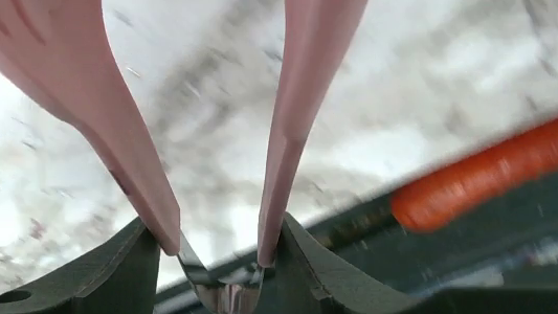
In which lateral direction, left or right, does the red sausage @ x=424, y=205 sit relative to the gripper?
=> right
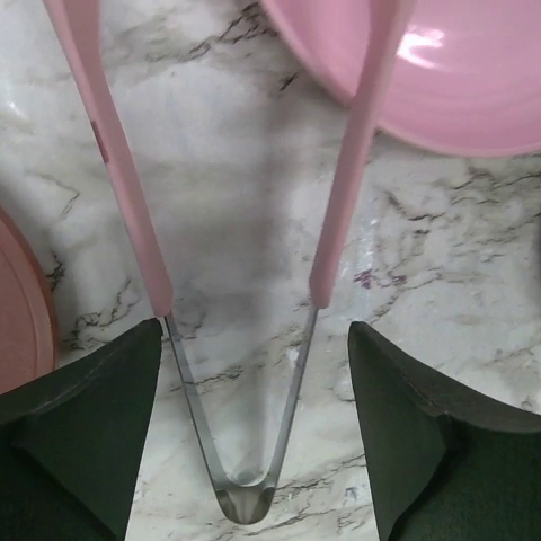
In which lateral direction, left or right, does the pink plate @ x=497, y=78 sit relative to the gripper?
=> right
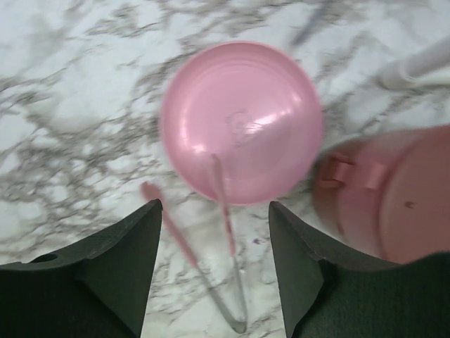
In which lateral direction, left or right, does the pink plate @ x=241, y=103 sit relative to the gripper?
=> right
